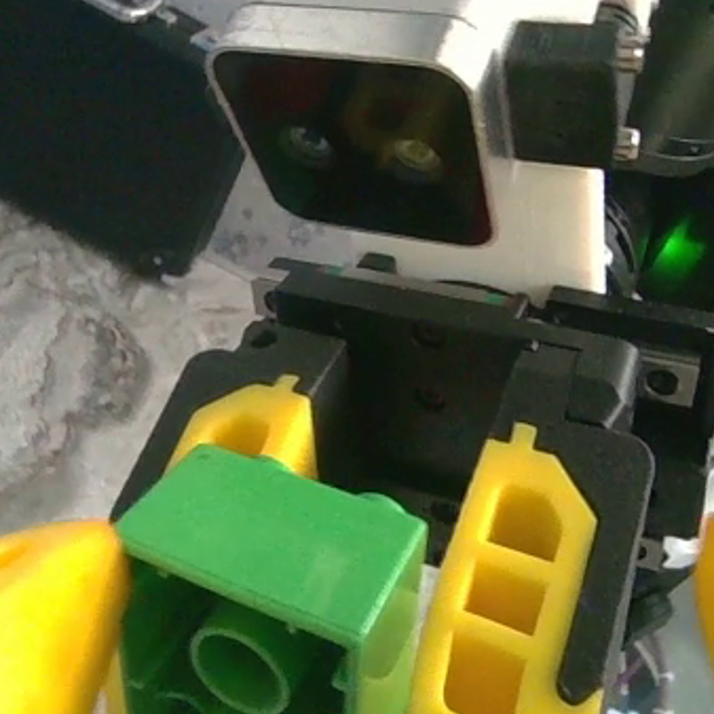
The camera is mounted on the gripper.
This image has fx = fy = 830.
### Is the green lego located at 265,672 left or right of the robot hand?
Left

